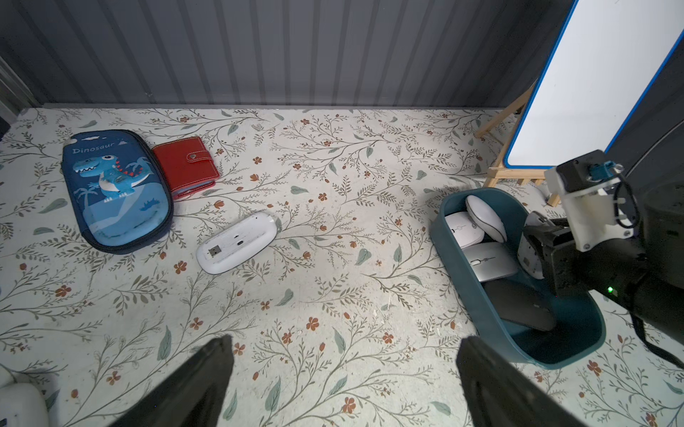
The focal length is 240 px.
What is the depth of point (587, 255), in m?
0.26
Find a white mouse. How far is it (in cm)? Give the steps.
Pixel: (481, 211)
Edges: (466, 198), (507, 239)
Size in pixels = √((507 − 466)² + (239 − 198)²) = 58 px
True size ≈ 10.0 cm
Depth = focal length × true size / size in pixels = 240 × 10.0 / 58 = 41.4 cm
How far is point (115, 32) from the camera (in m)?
0.42
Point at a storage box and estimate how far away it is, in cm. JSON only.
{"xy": [552, 349], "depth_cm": 32.5}
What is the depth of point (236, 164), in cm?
43.9
